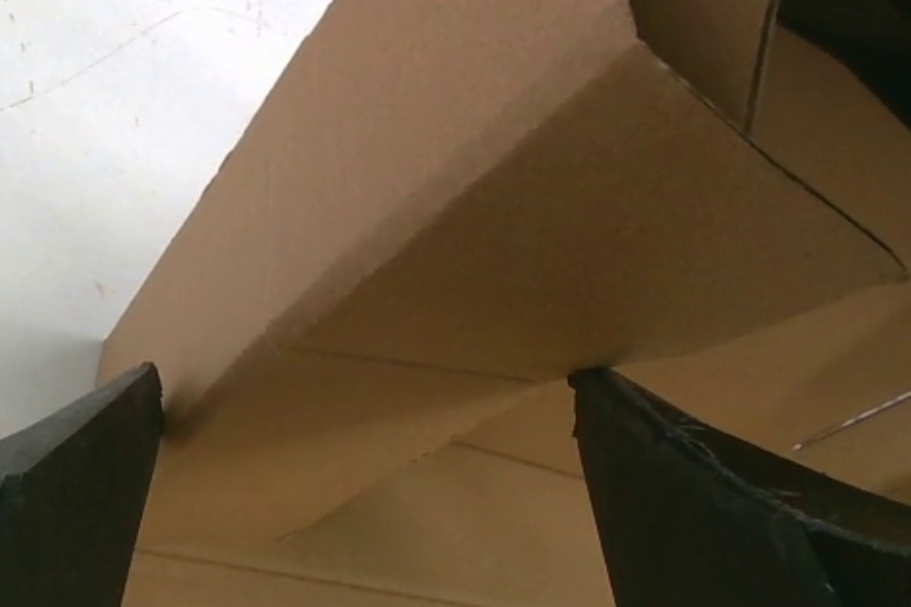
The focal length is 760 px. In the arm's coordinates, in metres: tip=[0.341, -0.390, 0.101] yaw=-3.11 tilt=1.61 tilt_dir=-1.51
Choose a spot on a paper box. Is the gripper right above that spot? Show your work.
Paper box: at (523, 207)
Going straight down, the gripper lands at: (304, 438)
Gap right in the image ≈ -0.015 m, after correcting for the viewing angle (in raw pixels, the point is right of the landing spot)
Gap up in the image ≈ -0.017 m, after correcting for the viewing angle (in raw pixels, the point is above the landing spot)
Image right, in the arm's axes = (cos(yaw), sin(yaw)) = (cos(-3.11), sin(-3.11)) = (-1.000, -0.032)
Image up, in the arm's axes = (-sin(yaw), cos(yaw)) = (0.032, -1.000)
Move = gap right * image right + gap up * image up = -0.015 * (-1.000, -0.032) + (-0.017) * (0.032, -1.000) = (0.014, 0.017) m
Goal = tip + move = (0.341, -0.390) + (0.014, 0.017) = (0.355, -0.373) m
Distance to move = sqrt(0.014^2 + 0.017^2) = 0.022 m
Lined up (within 0.02 m)? 0.022 >= 0.02, so no
